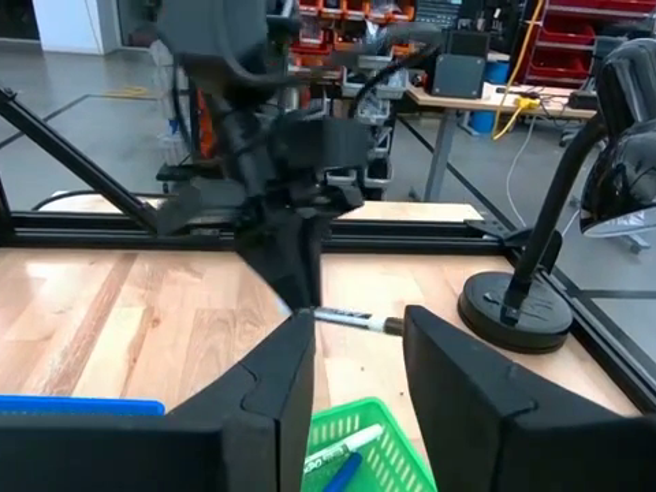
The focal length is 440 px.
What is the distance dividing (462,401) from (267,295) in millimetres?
481

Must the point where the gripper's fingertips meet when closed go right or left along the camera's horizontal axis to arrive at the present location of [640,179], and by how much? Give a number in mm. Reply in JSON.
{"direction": "right", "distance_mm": 223}

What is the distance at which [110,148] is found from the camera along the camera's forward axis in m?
3.030

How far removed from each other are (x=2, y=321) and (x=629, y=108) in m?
0.625

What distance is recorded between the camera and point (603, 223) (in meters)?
0.350

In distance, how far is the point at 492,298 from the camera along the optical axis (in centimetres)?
53.1

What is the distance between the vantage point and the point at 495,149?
3851 millimetres

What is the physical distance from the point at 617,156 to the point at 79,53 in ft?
20.019

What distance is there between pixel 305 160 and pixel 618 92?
26.8 centimetres

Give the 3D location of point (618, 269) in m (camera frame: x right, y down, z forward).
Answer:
(1.531, 0.126, 2.379)

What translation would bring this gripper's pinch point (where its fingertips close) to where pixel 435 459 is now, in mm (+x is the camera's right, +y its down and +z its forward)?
(14, 22, -24)

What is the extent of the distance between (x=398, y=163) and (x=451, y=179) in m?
0.406

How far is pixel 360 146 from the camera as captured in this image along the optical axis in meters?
0.314

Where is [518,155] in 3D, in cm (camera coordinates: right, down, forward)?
(146.5, -70.0, 346.2)

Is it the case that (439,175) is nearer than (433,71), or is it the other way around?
(433,71)

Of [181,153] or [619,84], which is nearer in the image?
[619,84]

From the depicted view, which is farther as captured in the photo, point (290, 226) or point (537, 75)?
point (537, 75)

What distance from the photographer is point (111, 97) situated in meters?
4.150

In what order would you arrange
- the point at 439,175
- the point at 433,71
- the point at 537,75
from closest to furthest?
the point at 433,71
the point at 439,175
the point at 537,75

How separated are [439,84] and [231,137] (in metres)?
2.019

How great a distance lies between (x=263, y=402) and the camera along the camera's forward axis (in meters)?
0.061

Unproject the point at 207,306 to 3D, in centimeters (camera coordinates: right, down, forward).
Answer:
(-14.2, 7.1, 51.3)

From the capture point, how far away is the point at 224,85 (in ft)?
0.920

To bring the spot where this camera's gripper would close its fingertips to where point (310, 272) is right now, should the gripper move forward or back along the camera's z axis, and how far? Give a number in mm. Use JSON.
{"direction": "forward", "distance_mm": 213}

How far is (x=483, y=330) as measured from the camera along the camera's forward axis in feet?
1.672

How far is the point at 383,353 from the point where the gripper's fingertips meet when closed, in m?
0.379

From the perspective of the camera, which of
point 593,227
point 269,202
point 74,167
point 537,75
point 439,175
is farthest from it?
point 537,75
